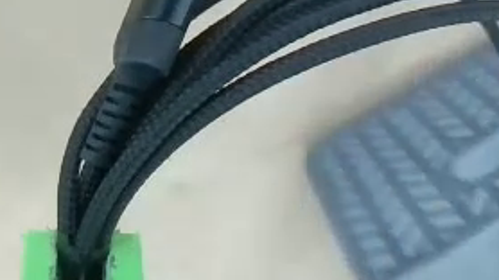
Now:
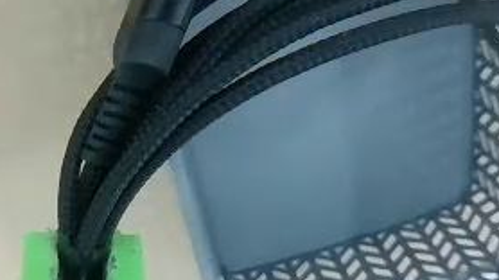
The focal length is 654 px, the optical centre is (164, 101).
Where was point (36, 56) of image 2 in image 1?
out of view
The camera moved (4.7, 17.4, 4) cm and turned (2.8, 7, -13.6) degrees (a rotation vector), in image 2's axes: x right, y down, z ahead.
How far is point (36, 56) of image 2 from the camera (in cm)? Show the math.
Same point in image 1: out of view, so can't triangulate
Depth ≈ 36.6 cm
